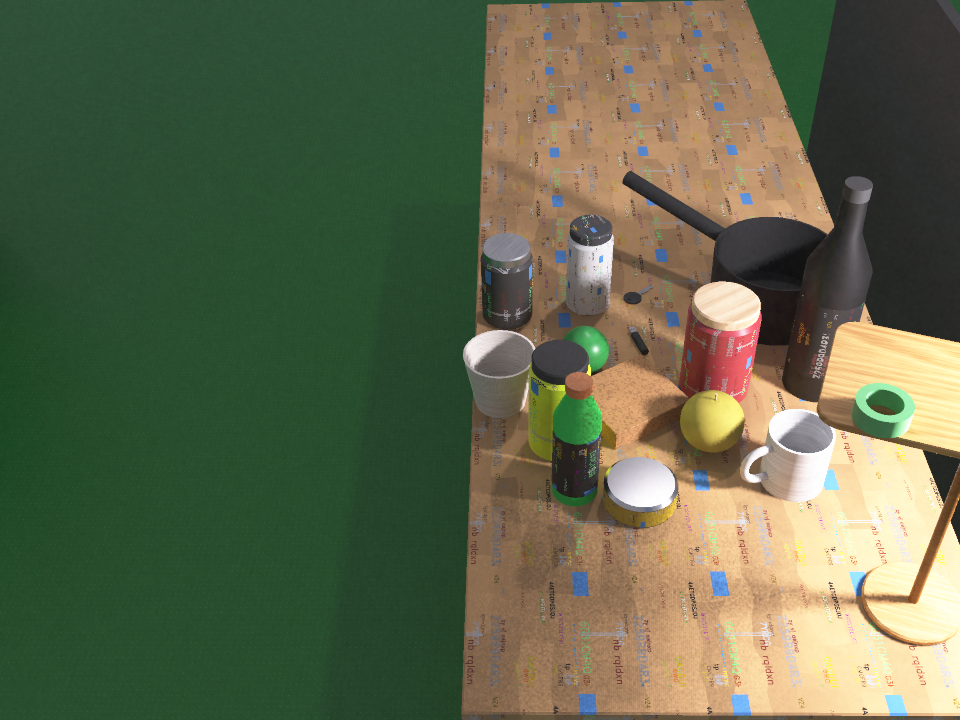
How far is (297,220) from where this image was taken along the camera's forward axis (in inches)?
126.78

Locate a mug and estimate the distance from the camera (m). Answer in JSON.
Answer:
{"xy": [787, 465], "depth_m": 1.228}

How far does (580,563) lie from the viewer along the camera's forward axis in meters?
1.20

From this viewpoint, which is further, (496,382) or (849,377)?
(496,382)

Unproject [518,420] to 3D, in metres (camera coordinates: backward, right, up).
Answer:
(-1.374, 0.049, -0.076)

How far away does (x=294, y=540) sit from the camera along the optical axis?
231.3cm

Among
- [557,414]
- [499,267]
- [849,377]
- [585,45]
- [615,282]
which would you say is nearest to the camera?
[849,377]

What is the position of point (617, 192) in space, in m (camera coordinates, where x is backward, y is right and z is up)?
(-1.759, 0.222, 0.271)

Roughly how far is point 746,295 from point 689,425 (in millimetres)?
175

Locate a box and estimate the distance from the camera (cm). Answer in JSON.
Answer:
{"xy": [635, 401], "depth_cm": 135.5}

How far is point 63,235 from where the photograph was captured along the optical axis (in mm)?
3196

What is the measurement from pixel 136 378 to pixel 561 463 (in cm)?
176.6

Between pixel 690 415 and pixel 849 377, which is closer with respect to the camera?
pixel 849 377

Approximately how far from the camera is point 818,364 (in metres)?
1.34

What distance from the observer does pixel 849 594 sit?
45.77 inches

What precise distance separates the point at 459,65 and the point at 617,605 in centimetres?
308.7

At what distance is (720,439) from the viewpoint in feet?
4.20

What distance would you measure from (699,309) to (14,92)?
3335 millimetres

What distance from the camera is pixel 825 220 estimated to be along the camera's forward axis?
5.525 ft
